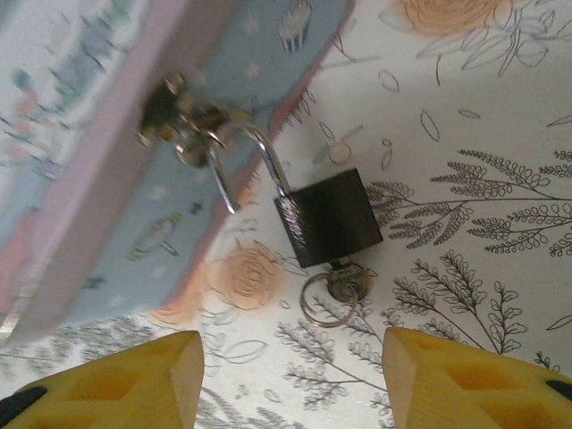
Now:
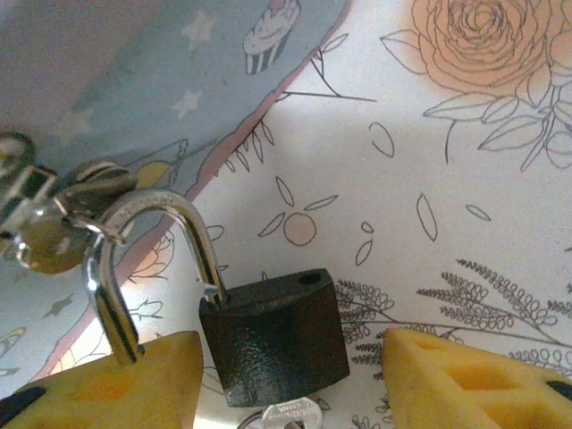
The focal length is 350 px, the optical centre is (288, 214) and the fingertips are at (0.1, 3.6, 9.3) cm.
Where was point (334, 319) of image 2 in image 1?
[365, 198]
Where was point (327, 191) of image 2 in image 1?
[355, 124]
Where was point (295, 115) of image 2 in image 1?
[327, 80]
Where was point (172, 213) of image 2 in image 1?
[255, 138]
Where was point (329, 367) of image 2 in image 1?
[366, 233]
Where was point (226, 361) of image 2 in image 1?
[294, 234]
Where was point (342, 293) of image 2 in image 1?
[375, 191]
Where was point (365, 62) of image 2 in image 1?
[369, 34]
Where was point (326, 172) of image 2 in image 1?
[352, 111]
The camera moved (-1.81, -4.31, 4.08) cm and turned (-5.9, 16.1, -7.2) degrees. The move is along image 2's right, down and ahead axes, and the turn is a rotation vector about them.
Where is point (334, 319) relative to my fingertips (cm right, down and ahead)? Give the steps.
Same point in image 1: (365, 198)
Lens distortion: small
Corrected for the turn = (365, 198) rotated by (5.9, -16.1, 7.2) degrees = (269, 166)
Parallax in y = 166 - 319 = -153 px
Pixels from centre = 166 - 214 = -48 px
Depth = (focal length * move down - pixels from centre * move ahead) / parallax = (350 * (-4.31) - (-48) * 4.08) / (-153) = (-1508.5 - (-195.84)) / (-153) = -1312.66 / (-153) = 8.6 cm
Right of the camera = (x - centre x) * depth / focal length = (334 - 288) * 8.6 / 350 = 1.1 cm
Down from the camera = (y - centre y) * depth / focal length = (319 - 214) * 8.6 / 350 = 2.6 cm
Offset = (right, down, depth) - fingertips = (1.1, 2.6, 8.6) - (0.1, 3.6, 9.3) = (1.0, -1.0, -0.7) cm
Between the fingers? maybe
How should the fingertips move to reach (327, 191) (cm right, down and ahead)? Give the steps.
Same point in image 1: (355, 124)
Lens distortion: small
Corrected for the turn = (355, 124) rotated by (5.9, -16.1, 7.2) degrees = (270, 89)
Parallax in y = 89 - 191 = -102 px
Pixels from centre = 89 - 214 = -125 px
Depth = (focal length * move down - pixels from centre * move ahead) / parallax = (350 * (-4.31) - (-125) * 4.08) / (-102) = (-1508.5 - (-510)) / (-102) = -998.5 / (-102) = 9.8 cm
Right of the camera = (x - centre x) * depth / focal length = (327 - 288) * 9.8 / 350 = 1.1 cm
Down from the camera = (y - centre y) * depth / focal length = (191 - 214) * 9.8 / 350 = -0.6 cm
Offset = (right, down, depth) - fingertips = (1.1, -0.6, 9.8) - (0.1, 3.6, 9.3) = (1.0, -4.2, 0.5) cm
Between the fingers? no
